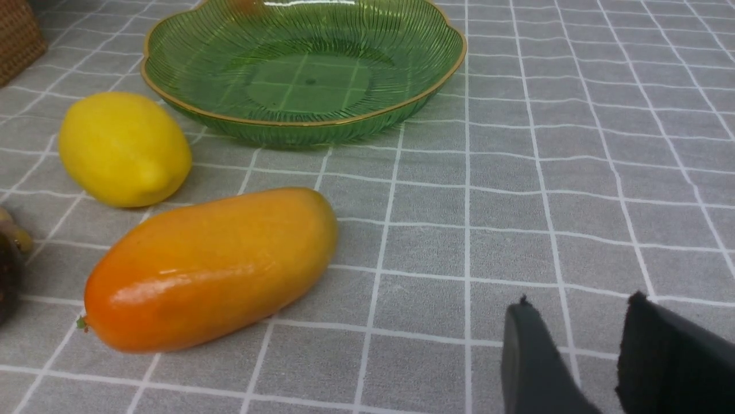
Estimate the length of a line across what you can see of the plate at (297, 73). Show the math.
Real size ≈ 21.6 cm
Edge pixels: (141, 74), (452, 74)
Size in pixels = 452 - 141 = 311 px
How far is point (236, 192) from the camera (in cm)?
33.1
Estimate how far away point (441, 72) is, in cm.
39.7
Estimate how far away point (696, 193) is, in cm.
33.6
